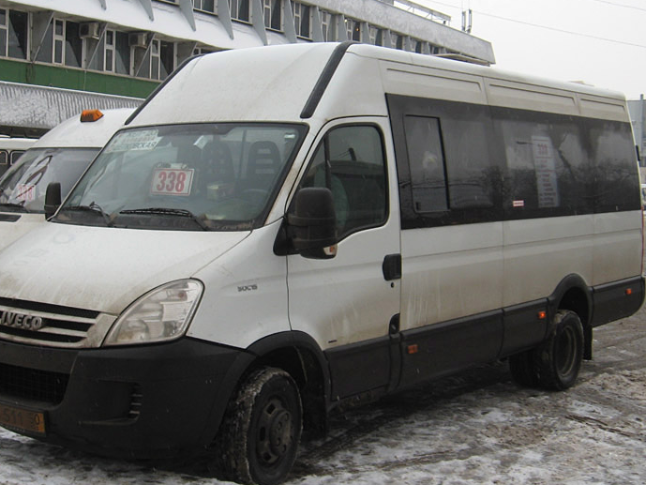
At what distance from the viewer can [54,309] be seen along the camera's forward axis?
4824mm

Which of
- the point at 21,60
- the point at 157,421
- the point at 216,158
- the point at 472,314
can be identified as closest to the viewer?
the point at 157,421

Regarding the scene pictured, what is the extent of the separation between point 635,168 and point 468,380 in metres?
3.00

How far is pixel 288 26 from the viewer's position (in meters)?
42.8

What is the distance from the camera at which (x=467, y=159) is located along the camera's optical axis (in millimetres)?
6901

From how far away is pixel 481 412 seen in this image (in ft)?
23.5

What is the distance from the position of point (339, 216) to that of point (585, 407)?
10.5 feet

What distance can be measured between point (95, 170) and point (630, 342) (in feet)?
23.5

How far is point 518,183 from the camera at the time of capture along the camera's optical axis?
7.49 meters

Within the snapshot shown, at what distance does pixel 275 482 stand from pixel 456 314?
2.13m

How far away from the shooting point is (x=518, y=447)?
6.25m

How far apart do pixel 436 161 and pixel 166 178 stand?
203 centimetres

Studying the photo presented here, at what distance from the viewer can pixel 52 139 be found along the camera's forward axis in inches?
436

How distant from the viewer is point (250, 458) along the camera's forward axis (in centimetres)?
496

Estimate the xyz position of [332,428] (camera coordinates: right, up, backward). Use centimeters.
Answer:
(7, -133, -654)

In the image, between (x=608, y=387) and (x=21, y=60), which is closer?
(x=608, y=387)

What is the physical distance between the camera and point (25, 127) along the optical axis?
3051cm

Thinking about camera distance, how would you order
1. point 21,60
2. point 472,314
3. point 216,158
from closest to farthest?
point 216,158, point 472,314, point 21,60

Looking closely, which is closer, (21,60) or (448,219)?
(448,219)

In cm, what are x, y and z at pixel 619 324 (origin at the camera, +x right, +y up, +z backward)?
(401, -110, -1226)

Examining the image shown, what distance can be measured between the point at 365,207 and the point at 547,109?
9.88ft

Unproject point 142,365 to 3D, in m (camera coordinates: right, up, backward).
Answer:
(-0.92, -0.62, -4.61)
